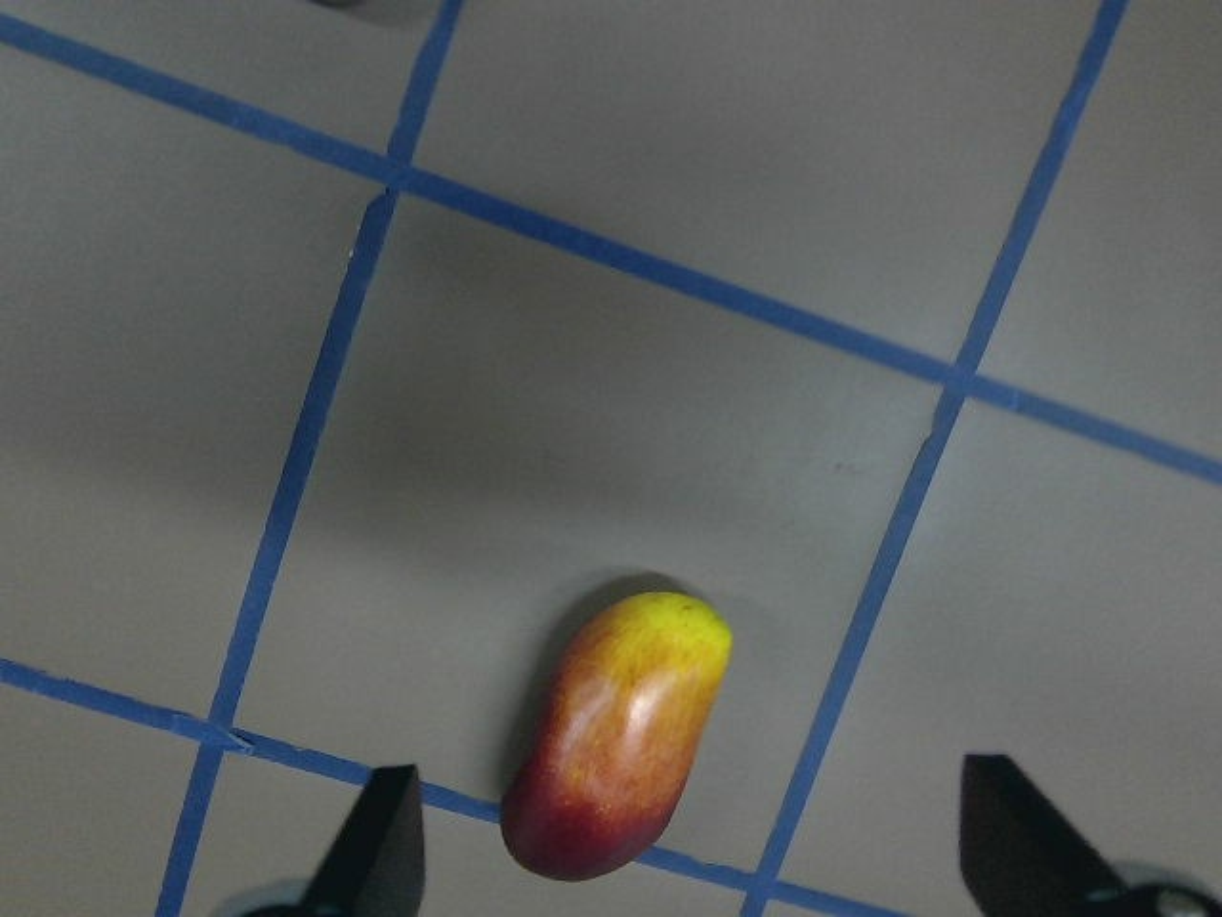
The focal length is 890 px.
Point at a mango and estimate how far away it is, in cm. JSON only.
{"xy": [592, 797], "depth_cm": 31.3}
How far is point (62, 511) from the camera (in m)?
0.340
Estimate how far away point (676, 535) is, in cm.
35.5
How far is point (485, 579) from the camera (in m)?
0.354
